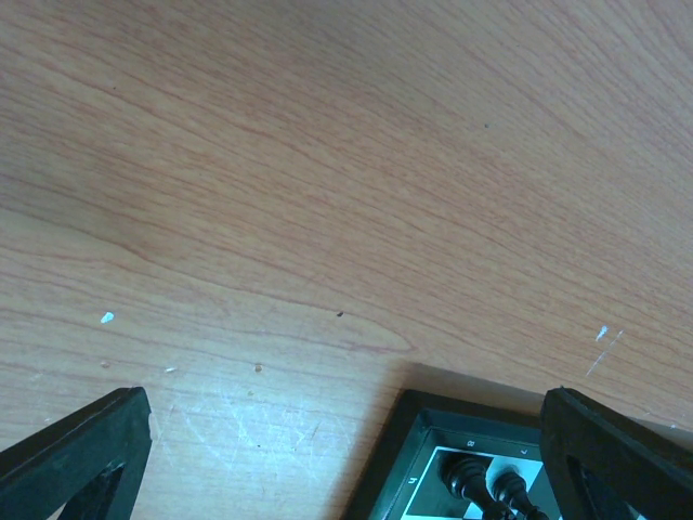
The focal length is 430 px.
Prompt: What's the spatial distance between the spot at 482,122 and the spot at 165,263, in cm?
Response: 11.7 cm

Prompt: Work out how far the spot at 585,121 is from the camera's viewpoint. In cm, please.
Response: 16.5 cm

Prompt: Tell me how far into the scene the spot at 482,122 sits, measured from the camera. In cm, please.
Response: 15.0 cm

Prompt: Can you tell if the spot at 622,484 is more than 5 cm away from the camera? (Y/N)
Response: Y

